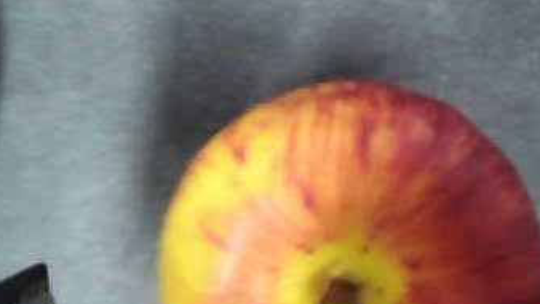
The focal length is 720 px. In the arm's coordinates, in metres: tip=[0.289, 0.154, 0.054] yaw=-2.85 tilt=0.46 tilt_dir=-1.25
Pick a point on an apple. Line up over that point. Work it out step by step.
Apple: pixel (352, 277)
Going straight down, the gripper lands at: (309, 285)
Error right in the picture ~ 0.007 m
Error up in the picture ~ 0.004 m
Picture right, in the arm's axes = (cos(yaw), sin(yaw)) = (cos(-2.85), sin(-2.85)) = (-0.958, -0.287)
Picture up, in the arm's axes = (-sin(yaw), cos(yaw)) = (0.287, -0.958)
Move = error right * picture right + error up * picture up = 0.007 * (-0.958, -0.287) + 0.004 * (0.287, -0.958) = (-0.006, -0.006) m
Target = tip + move = (0.289, 0.154) + (-0.006, -0.006) = (0.283, 0.148) m
Distance to move = sqrt((-0.006)**2 + (-0.006)**2) = 0.008 m
Lined up already (within 0.02 m)? 0.008 < 0.02, so yes
